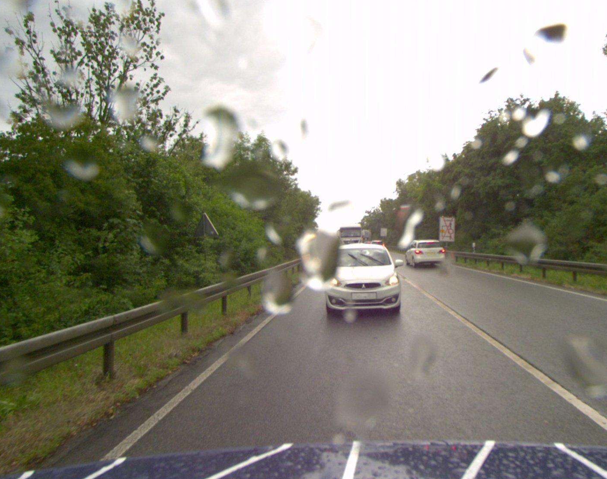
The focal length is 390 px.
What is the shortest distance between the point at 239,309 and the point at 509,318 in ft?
20.5

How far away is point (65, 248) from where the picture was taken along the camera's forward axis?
908 cm

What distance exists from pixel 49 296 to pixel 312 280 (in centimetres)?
1194

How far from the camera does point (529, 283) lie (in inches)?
507

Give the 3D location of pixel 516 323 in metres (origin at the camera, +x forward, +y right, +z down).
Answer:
(6.99, 4.11, 1.62)

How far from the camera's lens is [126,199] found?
31.8 ft

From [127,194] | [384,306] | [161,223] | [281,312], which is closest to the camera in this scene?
[384,306]

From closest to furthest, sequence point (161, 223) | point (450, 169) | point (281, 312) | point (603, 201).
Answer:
point (281, 312), point (161, 223), point (603, 201), point (450, 169)

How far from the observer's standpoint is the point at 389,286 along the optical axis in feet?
29.1

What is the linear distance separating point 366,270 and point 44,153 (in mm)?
7359

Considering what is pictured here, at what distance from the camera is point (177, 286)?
11.3 metres

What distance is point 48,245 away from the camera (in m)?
9.43

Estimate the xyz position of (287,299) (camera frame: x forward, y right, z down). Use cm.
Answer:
(1185, -35, 181)

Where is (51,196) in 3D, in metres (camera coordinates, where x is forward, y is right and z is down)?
(8.84, -4.99, -0.87)

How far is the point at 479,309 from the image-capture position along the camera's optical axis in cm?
859

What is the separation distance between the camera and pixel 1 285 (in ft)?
19.6

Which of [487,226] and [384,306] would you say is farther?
[487,226]

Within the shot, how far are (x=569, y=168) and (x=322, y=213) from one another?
5773cm

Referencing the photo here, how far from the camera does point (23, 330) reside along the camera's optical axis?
233 inches

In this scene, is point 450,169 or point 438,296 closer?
point 438,296

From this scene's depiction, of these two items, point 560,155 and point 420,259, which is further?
point 560,155

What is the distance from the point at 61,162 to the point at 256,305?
5.35m

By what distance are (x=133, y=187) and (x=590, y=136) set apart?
24372mm
